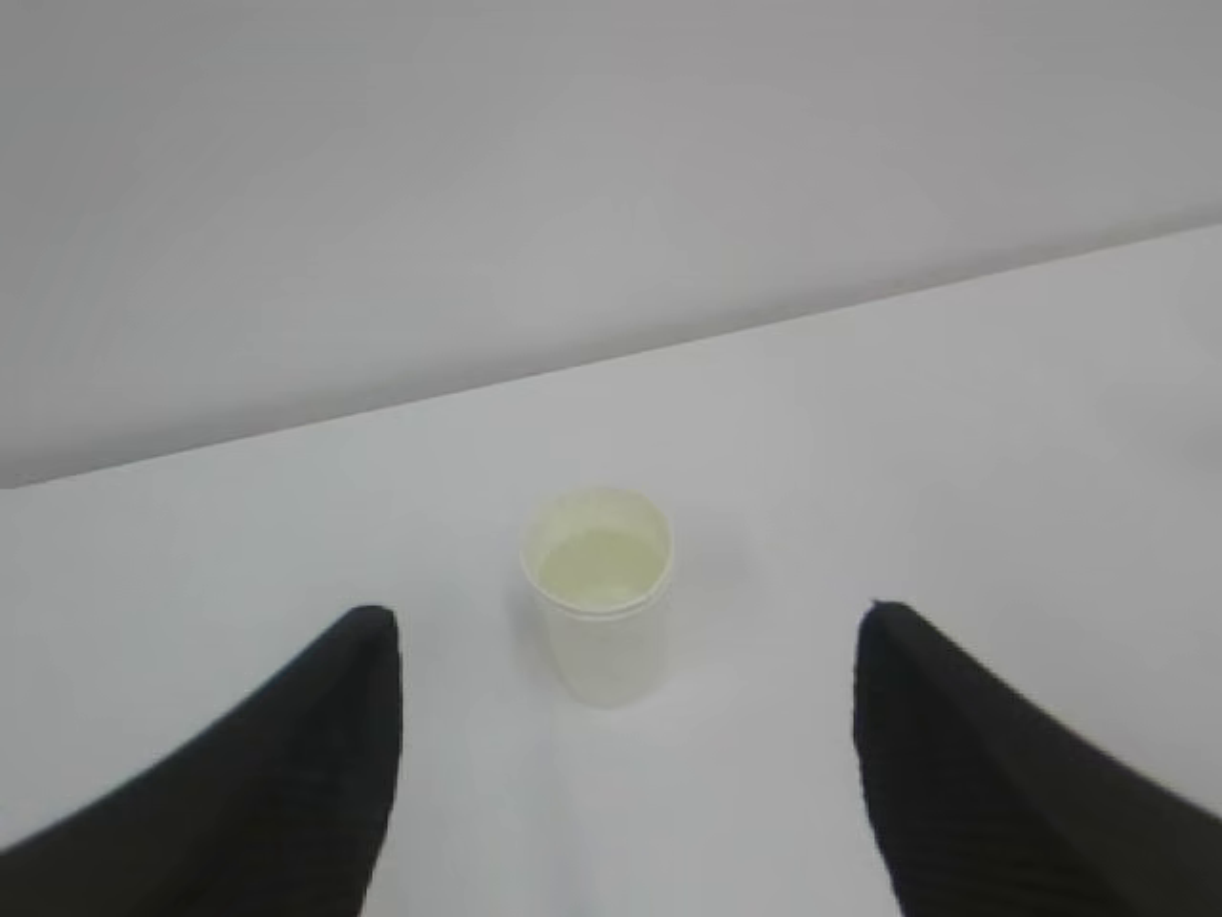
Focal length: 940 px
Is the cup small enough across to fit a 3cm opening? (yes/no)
no
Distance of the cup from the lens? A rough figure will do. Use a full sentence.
The distance from the camera to the cup is 45cm.
